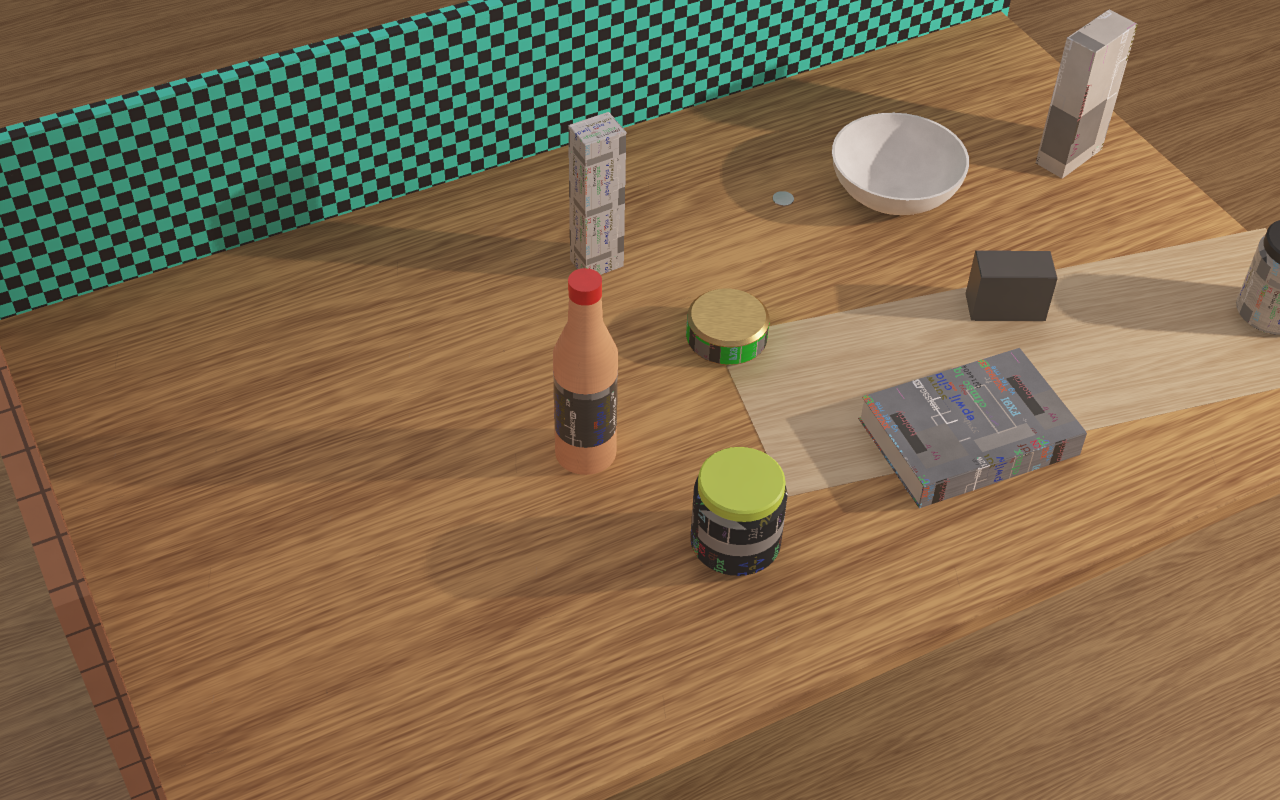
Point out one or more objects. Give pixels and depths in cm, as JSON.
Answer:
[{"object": "bowl", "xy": [899, 162], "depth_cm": 194.6}, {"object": "block", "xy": [1011, 285], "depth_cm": 174.3}]

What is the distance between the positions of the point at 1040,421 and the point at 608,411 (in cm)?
42.6

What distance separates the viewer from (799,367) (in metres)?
1.730

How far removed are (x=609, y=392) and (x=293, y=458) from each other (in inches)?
12.78

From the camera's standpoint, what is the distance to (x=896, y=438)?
5.326 feet

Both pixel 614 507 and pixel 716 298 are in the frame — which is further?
pixel 716 298

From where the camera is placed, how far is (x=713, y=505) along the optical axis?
4.883 ft

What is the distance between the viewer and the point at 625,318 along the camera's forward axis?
1774mm

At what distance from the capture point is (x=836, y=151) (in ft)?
6.245

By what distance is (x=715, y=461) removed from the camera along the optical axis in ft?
4.983

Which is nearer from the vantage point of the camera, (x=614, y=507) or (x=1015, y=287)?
(x=614, y=507)

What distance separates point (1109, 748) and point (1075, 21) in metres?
1.888

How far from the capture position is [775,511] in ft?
4.928

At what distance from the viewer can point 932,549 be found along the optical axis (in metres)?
1.576

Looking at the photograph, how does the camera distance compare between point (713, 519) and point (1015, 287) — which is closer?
point (713, 519)

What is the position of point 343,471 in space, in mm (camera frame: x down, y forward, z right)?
(69, 1624, -287)

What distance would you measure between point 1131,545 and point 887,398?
0.270m

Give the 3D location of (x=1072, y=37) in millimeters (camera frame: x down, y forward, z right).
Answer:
(-395, 1831, 471)
